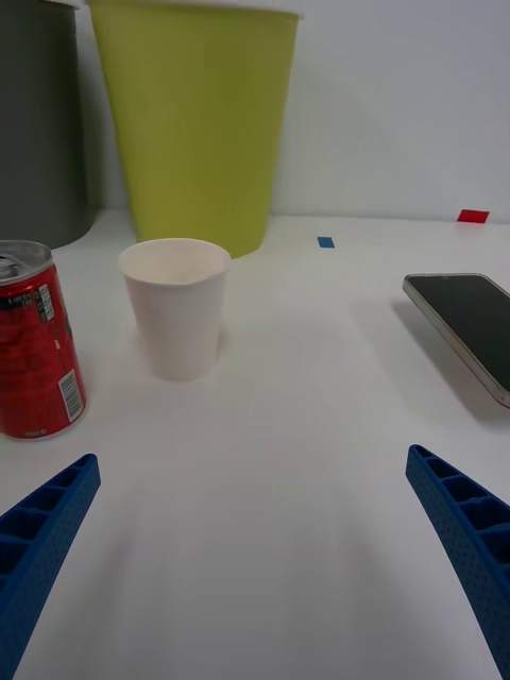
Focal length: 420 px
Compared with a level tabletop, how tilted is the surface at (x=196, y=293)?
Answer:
~81 deg
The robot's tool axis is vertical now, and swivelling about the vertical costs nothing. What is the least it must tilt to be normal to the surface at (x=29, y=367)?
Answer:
~90 deg
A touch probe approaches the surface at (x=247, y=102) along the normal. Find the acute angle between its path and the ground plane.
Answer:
~9 deg
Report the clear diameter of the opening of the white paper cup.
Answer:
~64 mm
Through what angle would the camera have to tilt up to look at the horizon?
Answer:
~35 deg
